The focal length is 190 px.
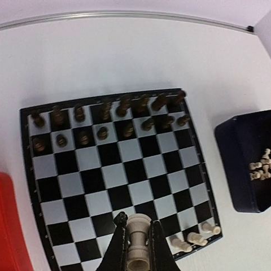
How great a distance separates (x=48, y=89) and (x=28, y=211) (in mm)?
196

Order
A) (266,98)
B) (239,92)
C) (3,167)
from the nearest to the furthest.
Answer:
(3,167)
(239,92)
(266,98)

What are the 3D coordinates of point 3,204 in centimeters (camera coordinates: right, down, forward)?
(-16.3, 8.6, 18.9)

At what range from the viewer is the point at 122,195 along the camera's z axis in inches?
10.37

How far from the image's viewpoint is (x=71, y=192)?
24.7cm

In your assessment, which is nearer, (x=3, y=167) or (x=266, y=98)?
(x=3, y=167)

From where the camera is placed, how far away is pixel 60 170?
0.251 m

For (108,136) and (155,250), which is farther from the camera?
(108,136)

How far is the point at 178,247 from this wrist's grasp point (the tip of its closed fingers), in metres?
0.201

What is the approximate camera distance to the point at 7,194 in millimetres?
210

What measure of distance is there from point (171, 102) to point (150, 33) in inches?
7.17

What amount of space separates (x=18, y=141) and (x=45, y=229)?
0.137 m

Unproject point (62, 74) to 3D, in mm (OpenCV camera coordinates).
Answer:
(-127, -105, 307)

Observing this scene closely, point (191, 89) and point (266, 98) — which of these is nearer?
point (191, 89)

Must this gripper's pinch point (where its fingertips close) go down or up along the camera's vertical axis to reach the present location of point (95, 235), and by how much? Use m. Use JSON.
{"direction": "down", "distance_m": 0.088}

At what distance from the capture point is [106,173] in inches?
10.51

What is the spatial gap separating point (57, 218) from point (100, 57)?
0.282 metres

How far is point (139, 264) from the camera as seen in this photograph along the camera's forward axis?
7.3cm

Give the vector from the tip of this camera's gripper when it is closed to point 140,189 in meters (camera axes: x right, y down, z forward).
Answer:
(0.006, 0.027, 0.179)

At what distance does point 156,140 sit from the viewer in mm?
301

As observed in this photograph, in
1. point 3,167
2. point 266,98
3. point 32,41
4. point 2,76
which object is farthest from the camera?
point 266,98

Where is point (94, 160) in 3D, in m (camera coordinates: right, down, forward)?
(-0.058, 0.036, 0.267)

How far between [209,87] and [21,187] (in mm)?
401

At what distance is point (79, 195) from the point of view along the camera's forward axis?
0.249 m

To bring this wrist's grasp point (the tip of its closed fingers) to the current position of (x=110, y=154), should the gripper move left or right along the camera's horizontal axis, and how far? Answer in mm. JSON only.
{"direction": "left", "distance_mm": 37}

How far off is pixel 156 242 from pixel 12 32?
0.435m

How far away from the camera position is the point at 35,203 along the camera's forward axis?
0.752ft
